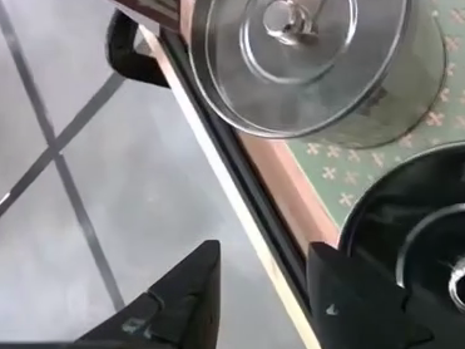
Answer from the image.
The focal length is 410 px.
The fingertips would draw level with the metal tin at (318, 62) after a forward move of 33 millimetres.
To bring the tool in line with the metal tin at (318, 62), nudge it right.
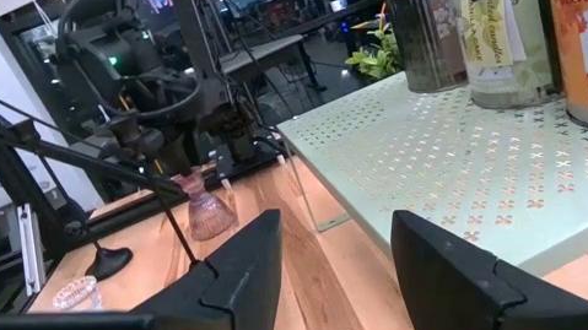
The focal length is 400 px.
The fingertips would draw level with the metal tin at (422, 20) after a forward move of 247 millimetres.
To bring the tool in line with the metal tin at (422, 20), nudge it right.
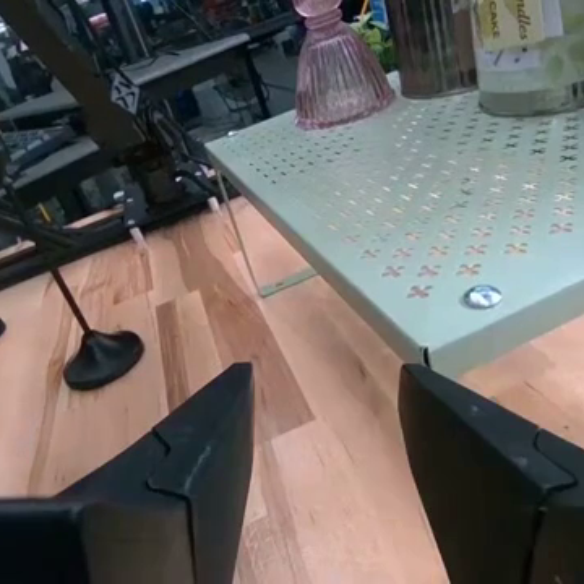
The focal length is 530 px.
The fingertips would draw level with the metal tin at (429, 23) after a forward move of 240 millimetres.
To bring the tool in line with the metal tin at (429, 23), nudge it right.
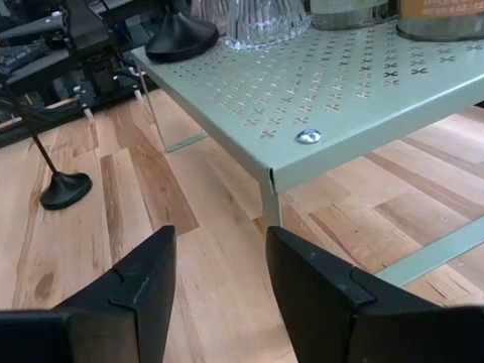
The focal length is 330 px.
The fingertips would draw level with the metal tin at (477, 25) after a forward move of 80 millimetres.
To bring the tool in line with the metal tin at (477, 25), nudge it right.
